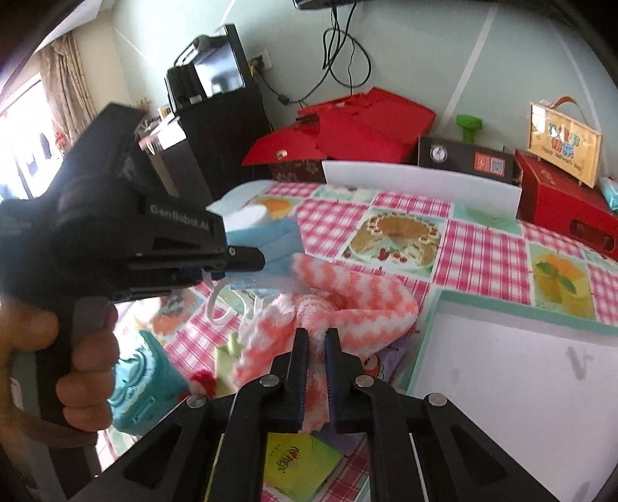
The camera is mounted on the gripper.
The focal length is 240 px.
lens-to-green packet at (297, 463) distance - 11.5 centimetres
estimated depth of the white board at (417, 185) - 37.7 centimetres
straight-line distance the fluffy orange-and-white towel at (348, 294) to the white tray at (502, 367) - 15.4 centimetres
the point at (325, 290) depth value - 15.8 centimetres
